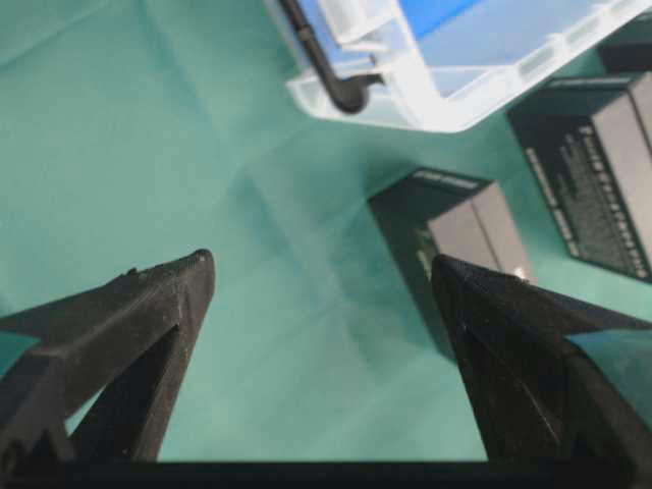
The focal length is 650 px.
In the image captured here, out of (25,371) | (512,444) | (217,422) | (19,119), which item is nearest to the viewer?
(25,371)

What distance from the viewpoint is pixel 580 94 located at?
44.4cm

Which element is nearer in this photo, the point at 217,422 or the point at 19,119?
the point at 19,119

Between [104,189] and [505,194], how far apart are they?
0.966 ft

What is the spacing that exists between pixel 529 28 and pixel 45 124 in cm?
27.3

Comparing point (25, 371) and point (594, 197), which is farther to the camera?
point (594, 197)

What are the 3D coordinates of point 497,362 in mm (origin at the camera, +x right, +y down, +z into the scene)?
(38, 26, 135)

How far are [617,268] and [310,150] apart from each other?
251mm

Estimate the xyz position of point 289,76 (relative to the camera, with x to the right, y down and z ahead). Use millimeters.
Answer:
(-17, -104, 417)

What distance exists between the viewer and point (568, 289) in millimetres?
538

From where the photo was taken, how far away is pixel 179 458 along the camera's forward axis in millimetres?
442

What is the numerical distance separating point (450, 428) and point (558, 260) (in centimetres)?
16.2

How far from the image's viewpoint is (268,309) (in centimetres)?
44.4

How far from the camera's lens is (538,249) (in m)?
0.519

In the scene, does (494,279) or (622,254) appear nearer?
(494,279)

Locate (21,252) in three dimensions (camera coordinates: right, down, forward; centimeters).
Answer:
(-17.2, 0.7, 38.0)

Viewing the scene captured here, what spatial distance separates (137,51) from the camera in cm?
38.0

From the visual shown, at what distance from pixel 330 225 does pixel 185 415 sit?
0.162 meters

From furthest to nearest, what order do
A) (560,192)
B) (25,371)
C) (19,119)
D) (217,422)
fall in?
(560,192) → (217,422) → (19,119) → (25,371)

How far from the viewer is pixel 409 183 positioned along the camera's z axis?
0.443m

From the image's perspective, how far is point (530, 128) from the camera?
47.2cm

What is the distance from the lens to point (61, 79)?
0.369 metres

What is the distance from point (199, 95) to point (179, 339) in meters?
0.281
